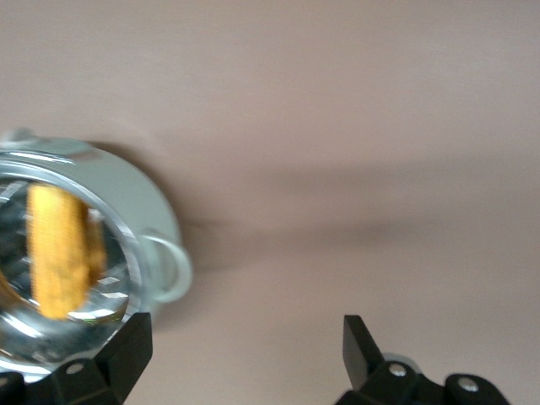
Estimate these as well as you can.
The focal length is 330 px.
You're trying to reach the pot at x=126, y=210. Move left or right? Left.
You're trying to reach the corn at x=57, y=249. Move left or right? Left.
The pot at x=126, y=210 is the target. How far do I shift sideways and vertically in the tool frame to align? Go 127 millimetres to the left and 36 millimetres up.
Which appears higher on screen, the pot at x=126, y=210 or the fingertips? In the image, the pot at x=126, y=210 appears higher than the fingertips.
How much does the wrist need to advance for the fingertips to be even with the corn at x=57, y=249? Looks like 178 millimetres.
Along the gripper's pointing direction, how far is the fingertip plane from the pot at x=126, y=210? Around 155 millimetres to go.
